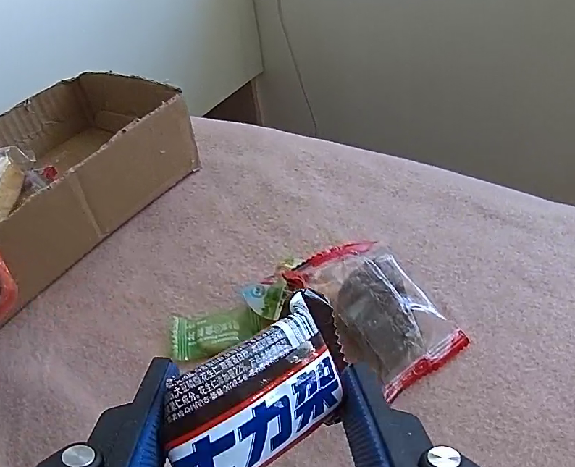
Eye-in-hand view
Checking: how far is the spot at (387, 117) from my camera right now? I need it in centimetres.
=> 70.7
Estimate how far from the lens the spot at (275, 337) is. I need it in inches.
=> 4.5
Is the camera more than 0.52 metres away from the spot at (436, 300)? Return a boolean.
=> false
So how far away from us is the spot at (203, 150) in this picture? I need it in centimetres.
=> 34.9
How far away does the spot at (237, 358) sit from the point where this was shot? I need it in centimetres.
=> 10.8
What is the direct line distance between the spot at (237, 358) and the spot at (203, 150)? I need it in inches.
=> 10.5
